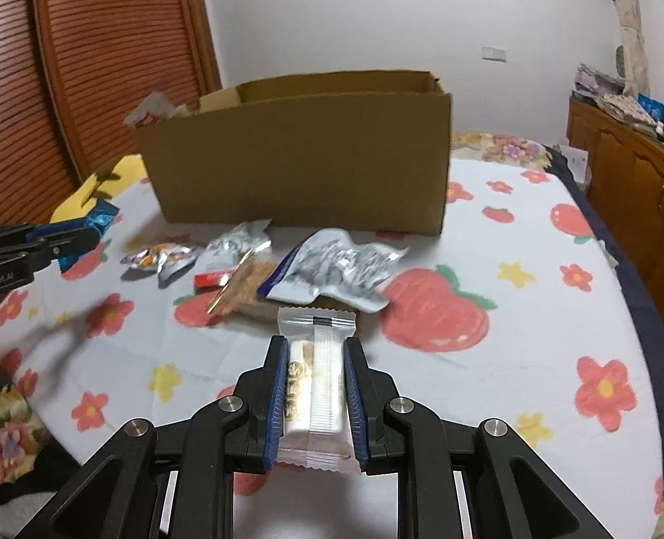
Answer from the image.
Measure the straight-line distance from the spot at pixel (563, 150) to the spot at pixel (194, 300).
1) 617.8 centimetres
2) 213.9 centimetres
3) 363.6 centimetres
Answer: 2
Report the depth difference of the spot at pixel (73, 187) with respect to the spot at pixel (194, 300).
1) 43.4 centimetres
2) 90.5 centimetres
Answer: 1
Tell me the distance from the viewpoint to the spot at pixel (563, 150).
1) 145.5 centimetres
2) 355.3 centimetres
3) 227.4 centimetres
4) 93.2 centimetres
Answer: 1
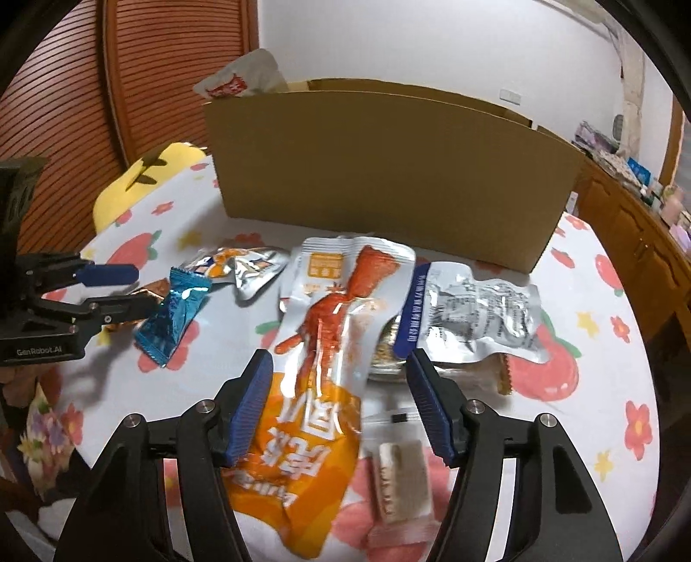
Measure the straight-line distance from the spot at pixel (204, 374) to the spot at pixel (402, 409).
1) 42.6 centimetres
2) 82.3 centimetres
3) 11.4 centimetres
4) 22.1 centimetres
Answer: 3
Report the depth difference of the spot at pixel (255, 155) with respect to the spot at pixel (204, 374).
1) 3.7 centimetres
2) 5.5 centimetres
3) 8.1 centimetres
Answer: 2
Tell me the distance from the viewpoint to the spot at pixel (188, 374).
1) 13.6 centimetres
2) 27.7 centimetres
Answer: 1
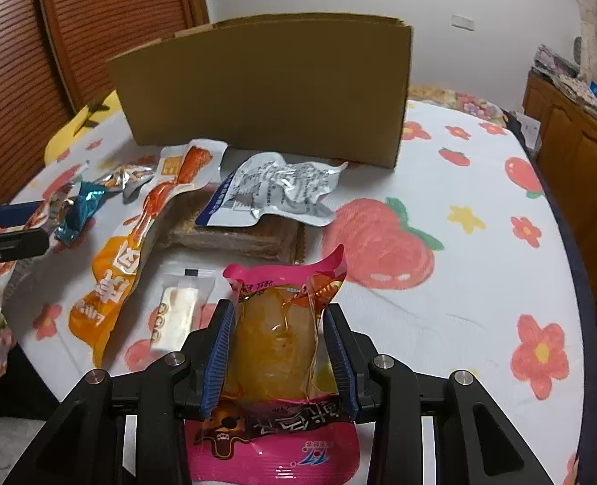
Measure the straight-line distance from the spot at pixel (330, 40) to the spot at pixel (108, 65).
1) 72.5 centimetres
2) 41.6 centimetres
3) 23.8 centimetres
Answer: 3
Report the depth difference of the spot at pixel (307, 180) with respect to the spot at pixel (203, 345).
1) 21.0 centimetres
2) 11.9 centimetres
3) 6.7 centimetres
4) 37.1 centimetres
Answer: 3
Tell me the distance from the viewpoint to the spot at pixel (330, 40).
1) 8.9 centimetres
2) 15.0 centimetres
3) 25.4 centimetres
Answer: 2
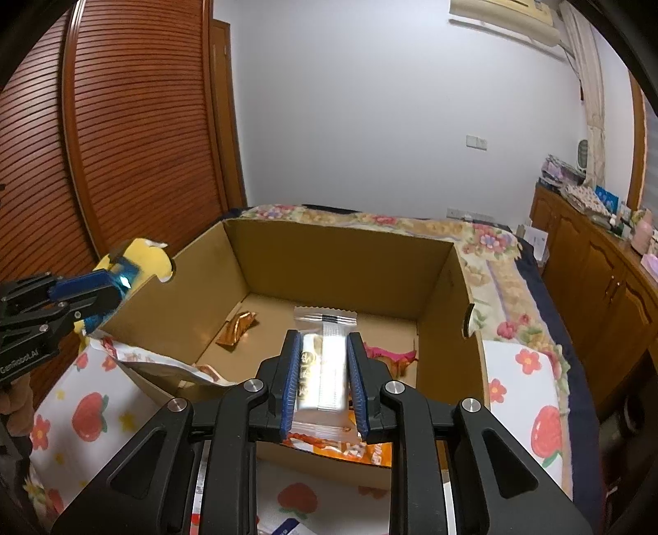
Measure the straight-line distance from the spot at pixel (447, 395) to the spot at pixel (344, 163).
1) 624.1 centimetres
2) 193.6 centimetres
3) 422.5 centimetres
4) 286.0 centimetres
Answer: 2
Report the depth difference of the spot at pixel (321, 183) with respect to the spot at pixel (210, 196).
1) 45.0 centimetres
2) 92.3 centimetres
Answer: 2
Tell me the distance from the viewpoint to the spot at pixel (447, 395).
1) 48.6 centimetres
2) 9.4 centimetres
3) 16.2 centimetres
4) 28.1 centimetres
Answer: 3
